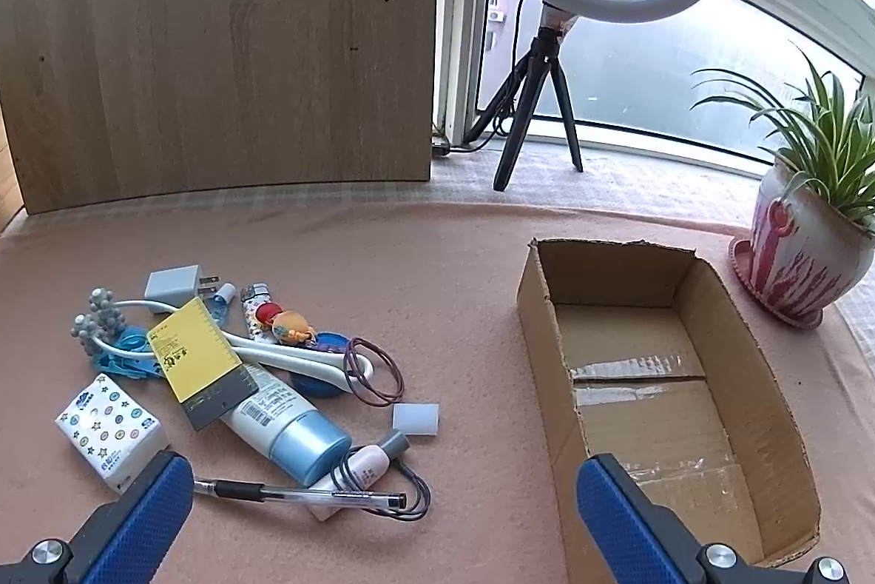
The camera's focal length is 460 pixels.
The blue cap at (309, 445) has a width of 0.036 meters.
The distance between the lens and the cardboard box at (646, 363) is 0.318 meters.
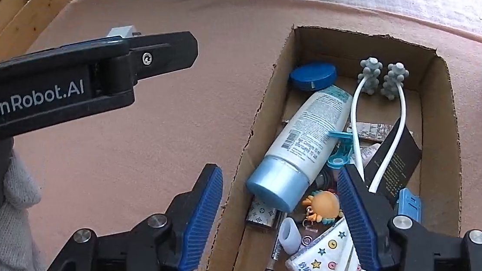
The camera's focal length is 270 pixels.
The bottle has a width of 0.045 meters.
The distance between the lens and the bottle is 0.213 meters.
